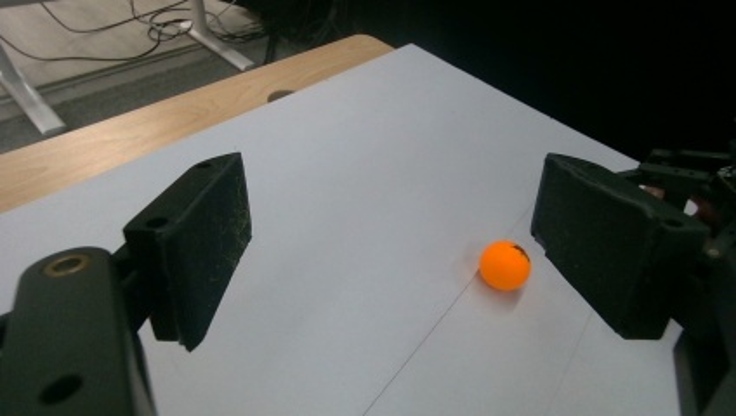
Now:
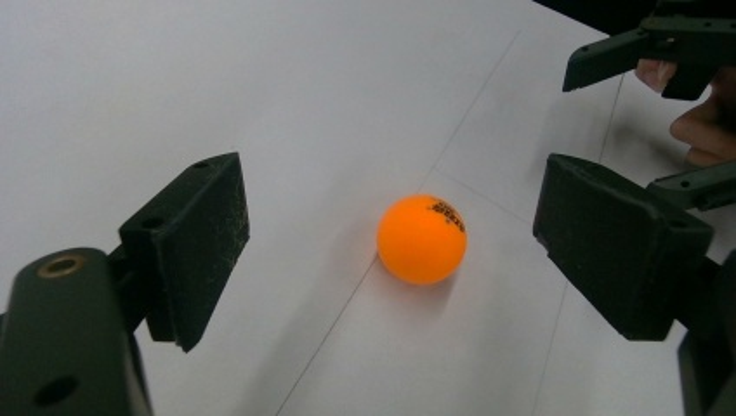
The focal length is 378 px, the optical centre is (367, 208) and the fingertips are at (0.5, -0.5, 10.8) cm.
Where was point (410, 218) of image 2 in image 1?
[499, 251]
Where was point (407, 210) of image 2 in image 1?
[497, 247]
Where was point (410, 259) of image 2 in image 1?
[499, 271]
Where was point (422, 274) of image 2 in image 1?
[505, 283]
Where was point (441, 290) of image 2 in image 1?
[515, 295]
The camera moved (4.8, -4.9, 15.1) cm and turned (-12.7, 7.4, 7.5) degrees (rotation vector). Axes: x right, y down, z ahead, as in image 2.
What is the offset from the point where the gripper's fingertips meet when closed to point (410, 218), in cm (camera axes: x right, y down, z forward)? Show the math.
In image 1: (499, 251)
Lens distortion: small
Without the rotation = (499, 251) rotated by (12.7, -7.4, -7.5) degrees = (446, 153)
Parallax in y = 153 - 218 = -65 px
Pixels from centre = 153 - 208 = -55 px
Depth = (focal length * move down - pixels from centre * move ahead) / parallax = (378 * (-4.9) - (-55) * 15.1) / (-65) = (-1852.2 - (-830.5)) / (-65) = -1021.7 / (-65) = 15.7 cm
Right of the camera = (x - centre x) * depth / focal length = (410 - 367) * 15.7 / 378 = 1.8 cm
Down from the camera = (y - centre y) * depth / focal length = (218 - 208) * 15.7 / 378 = 0.4 cm
Offset = (right, down, depth) - fingertips = (1.8, 0.4, 15.7) - (0.5, -0.5, 10.8) = (1.3, 0.9, 4.9) cm
Between the fingers? no
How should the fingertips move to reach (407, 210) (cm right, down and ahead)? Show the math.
In image 1: (497, 247)
Lens distortion: small
Without the rotation = (497, 247) rotated by (12.7, -7.4, -7.5) degrees = (443, 149)
Parallax in y = 149 - 210 = -61 px
Pixels from centre = 149 - 208 = -59 px
Depth = (focal length * move down - pixels from centre * move ahead) / parallax = (378 * (-4.9) - (-59) * 15.1) / (-61) = (-1852.2 - (-890.9)) / (-61) = -961.3 / (-61) = 15.8 cm
Right of the camera = (x - centre x) * depth / focal length = (407 - 367) * 15.8 / 378 = 1.7 cm
Down from the camera = (y - centre y) * depth / focal length = (210 - 208) * 15.8 / 378 = 0.1 cm
Offset = (right, down, depth) - fingertips = (1.7, 0.1, 15.8) - (0.5, -0.5, 10.8) = (1.2, 0.6, 5.0) cm
Between the fingers? no
